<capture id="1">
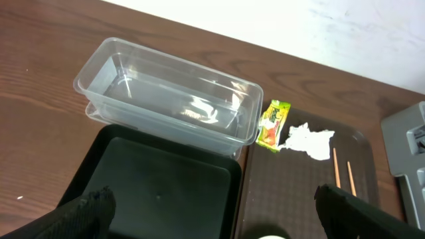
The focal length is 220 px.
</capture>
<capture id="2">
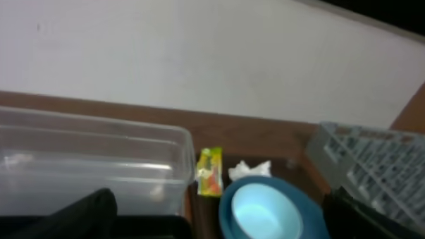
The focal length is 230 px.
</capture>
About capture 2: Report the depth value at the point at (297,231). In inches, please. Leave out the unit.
14.3
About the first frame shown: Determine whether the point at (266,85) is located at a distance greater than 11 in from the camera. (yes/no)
yes
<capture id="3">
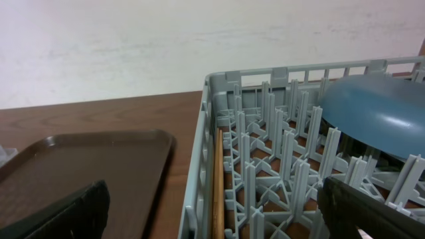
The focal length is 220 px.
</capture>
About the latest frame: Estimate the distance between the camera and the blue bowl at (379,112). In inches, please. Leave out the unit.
9.8
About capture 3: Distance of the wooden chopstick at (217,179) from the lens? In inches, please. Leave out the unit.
11.3
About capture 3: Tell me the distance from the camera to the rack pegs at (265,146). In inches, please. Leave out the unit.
14.0
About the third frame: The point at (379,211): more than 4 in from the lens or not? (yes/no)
no
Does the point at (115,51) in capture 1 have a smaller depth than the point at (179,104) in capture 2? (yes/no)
yes
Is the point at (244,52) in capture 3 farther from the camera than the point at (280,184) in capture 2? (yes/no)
yes
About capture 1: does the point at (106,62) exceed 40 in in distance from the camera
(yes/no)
no
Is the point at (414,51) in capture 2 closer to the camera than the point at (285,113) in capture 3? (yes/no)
no
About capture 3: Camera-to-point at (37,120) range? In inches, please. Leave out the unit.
21.9
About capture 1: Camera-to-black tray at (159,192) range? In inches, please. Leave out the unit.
15.3
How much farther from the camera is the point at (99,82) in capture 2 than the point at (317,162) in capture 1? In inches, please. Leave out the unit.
3.9
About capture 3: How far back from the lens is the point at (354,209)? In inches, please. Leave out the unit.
2.9
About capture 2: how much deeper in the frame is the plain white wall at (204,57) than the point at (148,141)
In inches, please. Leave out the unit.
7.2
